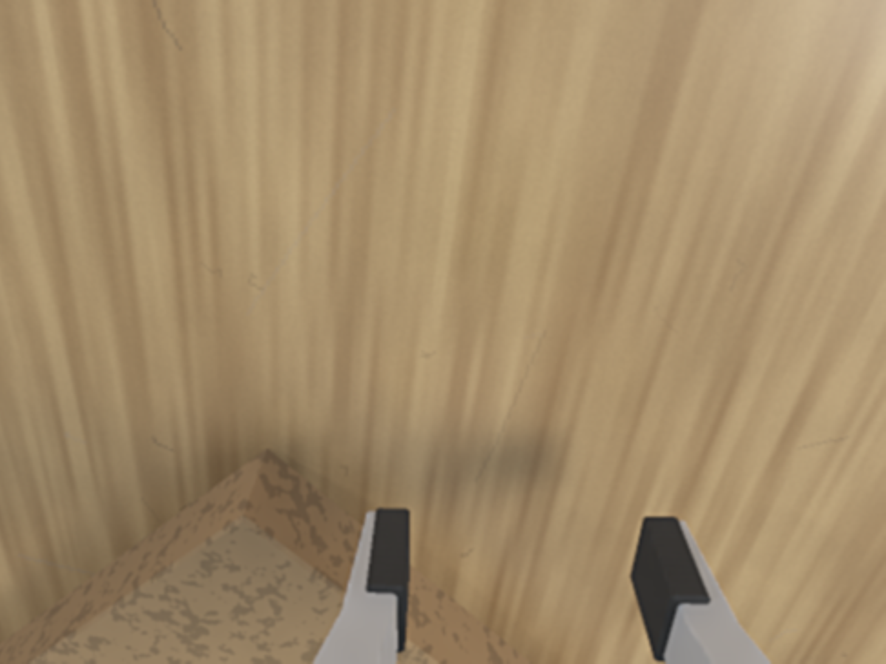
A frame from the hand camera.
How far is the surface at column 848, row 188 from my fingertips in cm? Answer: roughly 8.9 centimetres
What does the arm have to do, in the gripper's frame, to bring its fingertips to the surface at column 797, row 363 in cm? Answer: Estimate: 5.7 centimetres right, 2.7 centimetres up and 2.5 centimetres forward.
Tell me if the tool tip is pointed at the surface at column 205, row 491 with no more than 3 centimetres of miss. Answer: nope
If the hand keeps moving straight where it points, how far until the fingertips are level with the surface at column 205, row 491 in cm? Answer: Around 2.7 centimetres to go.
